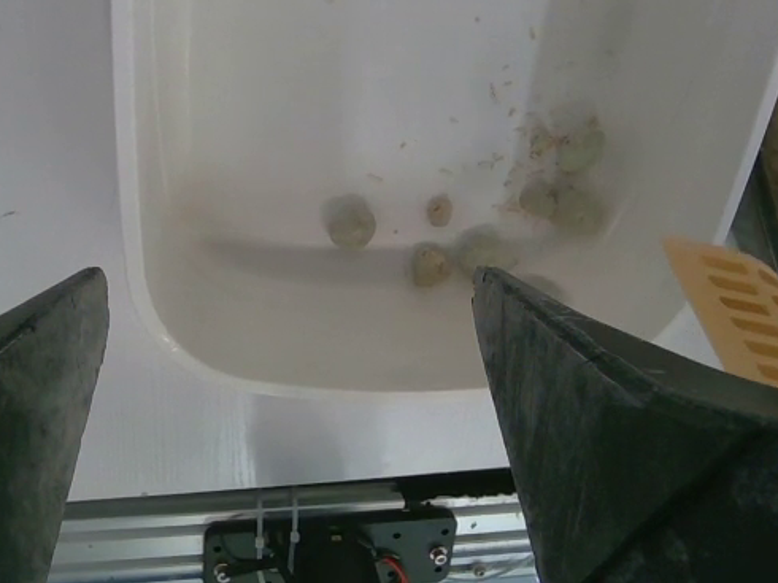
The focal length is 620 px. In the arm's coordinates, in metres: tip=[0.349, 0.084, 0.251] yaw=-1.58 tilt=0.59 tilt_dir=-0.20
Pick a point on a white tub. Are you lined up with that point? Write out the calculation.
White tub: pixel (351, 3)
Spot straight below the gripper: (244, 122)
Gap right in the picture ≈ 0.064 m
Gap up in the picture ≈ 0.068 m
Picture right, in the arm's axes = (cos(yaw), sin(yaw)) = (cos(-1.58), sin(-1.58)) = (-0.009, -1.000)
Picture up, in the arm's axes = (-sin(yaw), cos(yaw)) = (1.000, -0.009)
Move = gap right * picture right + gap up * picture up = 0.064 * (-0.009, -1.000) + 0.068 * (1.000, -0.009) = (0.067, -0.065) m
New position = tip + move = (0.349, 0.084) + (0.067, -0.065) = (0.416, 0.019) m
Distance to move = sqrt(0.067^2 + (-0.065)^2) = 0.093 m
Lined up (within 0.02 m)? 0.093 >= 0.02, so no
